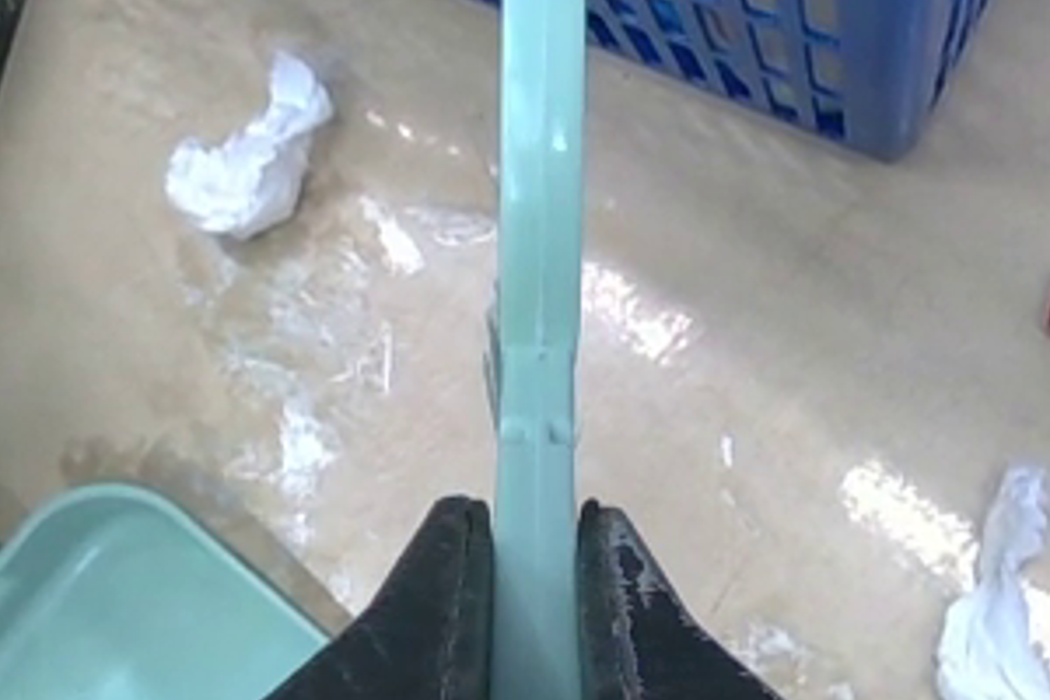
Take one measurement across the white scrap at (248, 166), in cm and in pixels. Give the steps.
Actual span ≈ 6.3 cm
Opposite edges: (189, 222), (328, 93)
Span in the image = √((328 − 189)² + (222 − 93)²) = 190 px
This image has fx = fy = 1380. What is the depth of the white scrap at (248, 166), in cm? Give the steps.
Distance = focal length × actual span / span in the image = 1380 × 6.3 / 190 = 45.8 cm
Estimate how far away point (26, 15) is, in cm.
52.1
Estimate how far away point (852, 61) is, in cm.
33.6
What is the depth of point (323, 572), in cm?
44.0
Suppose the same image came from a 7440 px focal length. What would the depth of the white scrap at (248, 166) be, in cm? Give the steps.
Distance = focal length × actual span / span in the image = 7440 × 6.3 / 190 = 246.7 cm
